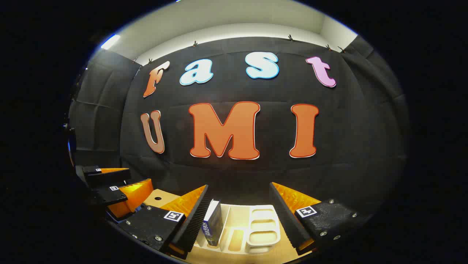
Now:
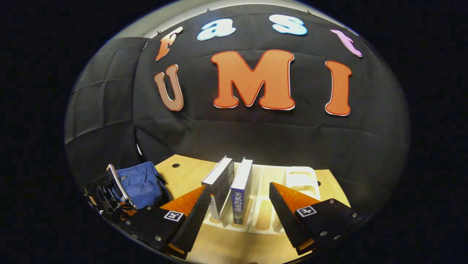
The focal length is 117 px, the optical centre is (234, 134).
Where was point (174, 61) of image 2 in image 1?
[159, 104]
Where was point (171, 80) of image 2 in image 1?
[154, 124]
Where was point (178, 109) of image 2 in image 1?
[160, 152]
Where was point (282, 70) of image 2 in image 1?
[248, 124]
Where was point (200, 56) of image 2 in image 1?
[180, 104]
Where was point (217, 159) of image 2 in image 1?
hidden
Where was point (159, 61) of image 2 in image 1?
[146, 98]
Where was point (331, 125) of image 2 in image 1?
[297, 166]
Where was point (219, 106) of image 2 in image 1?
[194, 155]
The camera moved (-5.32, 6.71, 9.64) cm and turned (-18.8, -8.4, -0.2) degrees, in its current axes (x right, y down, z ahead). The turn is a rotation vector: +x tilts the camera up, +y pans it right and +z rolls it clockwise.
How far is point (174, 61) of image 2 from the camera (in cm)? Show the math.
In image 1: (159, 104)
Lens distortion: too large to triangulate
Depth by eye ≈ 50.5 cm
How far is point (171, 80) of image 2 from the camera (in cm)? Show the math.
In image 1: (154, 124)
Lens distortion: too large to triangulate
Depth by eye ≈ 51.7 cm
